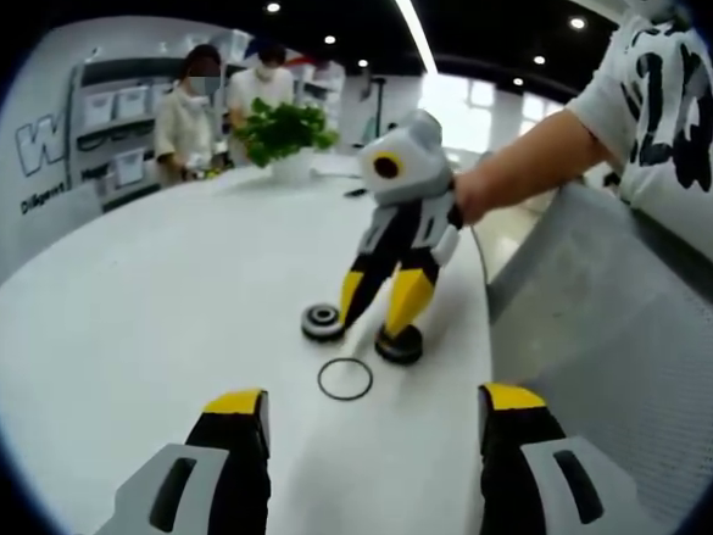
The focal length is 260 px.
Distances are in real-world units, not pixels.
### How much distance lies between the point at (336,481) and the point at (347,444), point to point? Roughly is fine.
3 cm

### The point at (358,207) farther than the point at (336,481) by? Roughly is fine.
50 cm

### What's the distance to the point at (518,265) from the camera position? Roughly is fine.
30 cm

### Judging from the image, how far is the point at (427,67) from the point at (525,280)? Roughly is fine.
507 cm

